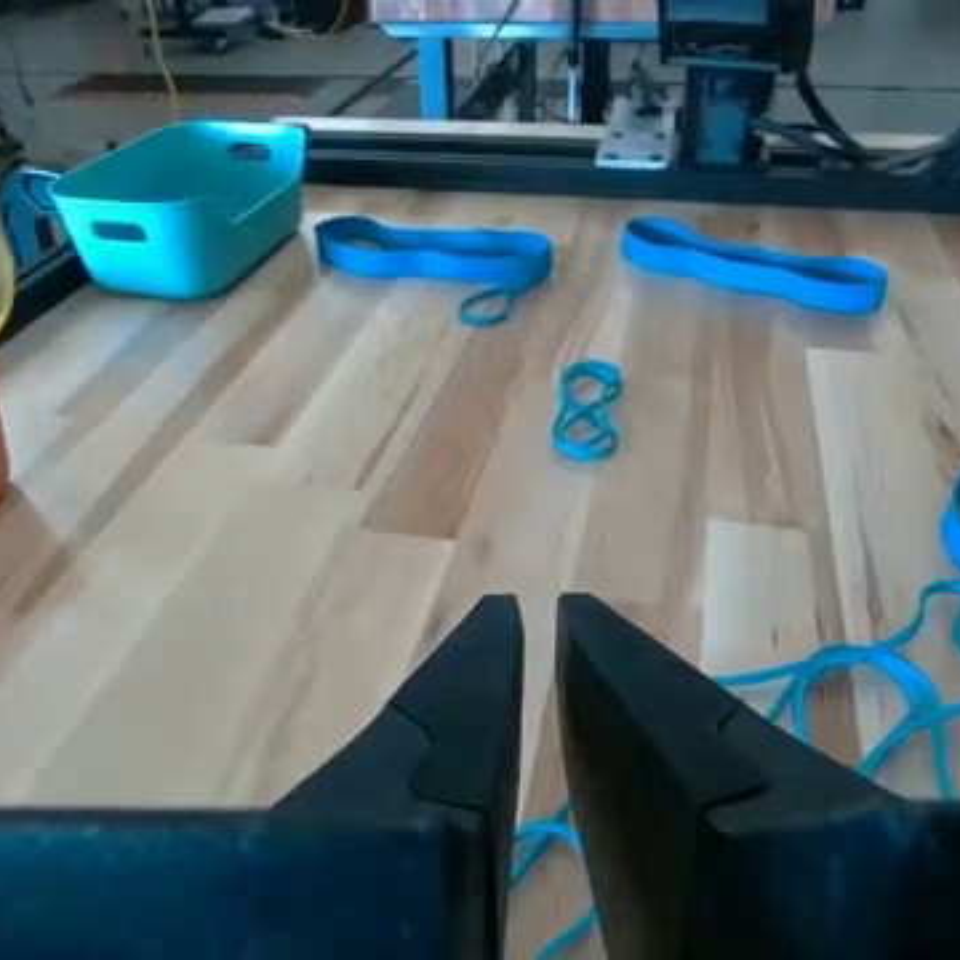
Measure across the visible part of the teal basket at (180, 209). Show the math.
True size ≈ 14.2 cm
Edge pixels: (57, 209), (300, 209)
Apparent size = 300 − 57 = 243 px
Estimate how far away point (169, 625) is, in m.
0.28
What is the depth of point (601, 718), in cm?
8.2
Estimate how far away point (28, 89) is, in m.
4.34
